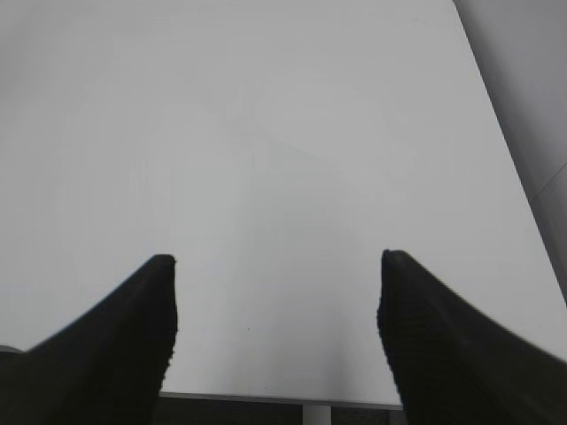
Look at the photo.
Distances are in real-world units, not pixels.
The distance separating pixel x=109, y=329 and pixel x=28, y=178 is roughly 0.379 m.
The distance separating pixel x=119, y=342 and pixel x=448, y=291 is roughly 0.068 m.
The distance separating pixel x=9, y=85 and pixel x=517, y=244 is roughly 0.536 m.
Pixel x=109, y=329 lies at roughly 0.081 m from the camera.
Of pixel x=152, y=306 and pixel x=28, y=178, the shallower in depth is pixel x=152, y=306.
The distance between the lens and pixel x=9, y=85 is 0.466 m.
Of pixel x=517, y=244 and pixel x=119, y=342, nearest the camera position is pixel x=119, y=342.
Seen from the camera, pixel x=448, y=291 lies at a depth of 0.096 m.
